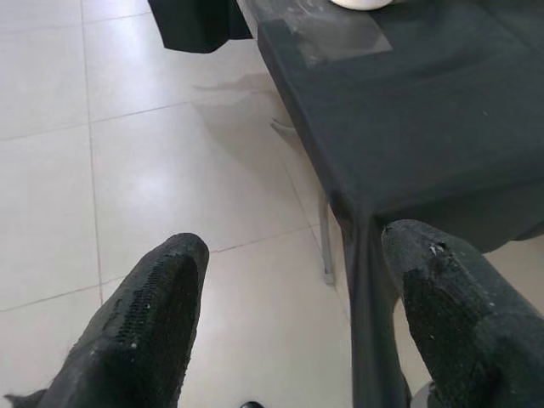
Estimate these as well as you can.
Depth reading at the point at (82, 286)?
A: 1925 mm B: 1021 mm
B: 1021 mm
What's the z-distance of the point at (103, 323) from the camera?
A: 62 mm B: 115 mm
A: 62 mm
From the camera, how far is the point at (334, 277)?
A: 3944 mm B: 993 mm C: 1979 mm
B: 993 mm
Is the point at (89, 171) or is the point at (388, 244) the farther one from the camera?
A: the point at (388, 244) B: the point at (89, 171)
B: the point at (89, 171)
Estimate the distance between the camera and the point at (178, 291).
A: 9 mm B: 18 mm C: 77 mm D: 37 mm
C: 77 mm
What's the camera depth reading for the point at (96, 251)?
A: 1083 mm B: 496 mm C: 5155 mm D: 2362 mm
A: 1083 mm
Any idea how far the point at (334, 277) is from the point at (103, 323)?
A: 2797 mm B: 573 mm C: 972 mm D: 1648 mm
C: 972 mm
